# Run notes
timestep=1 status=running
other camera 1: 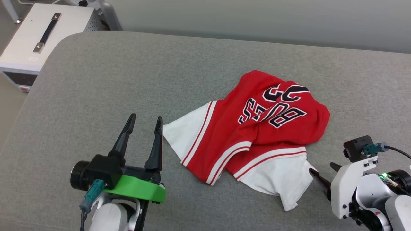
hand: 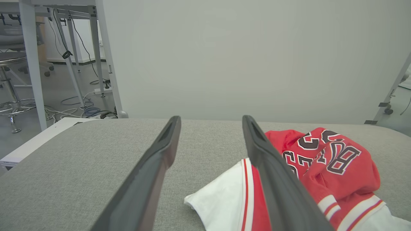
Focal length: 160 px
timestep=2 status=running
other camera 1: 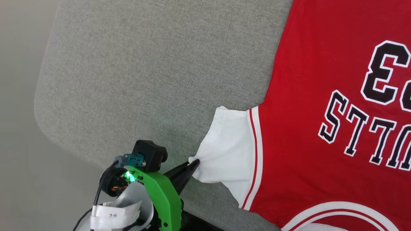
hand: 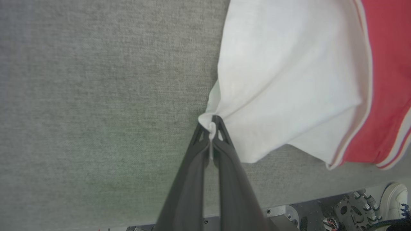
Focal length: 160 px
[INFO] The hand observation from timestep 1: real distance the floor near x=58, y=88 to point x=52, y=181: 195.0 centimeters
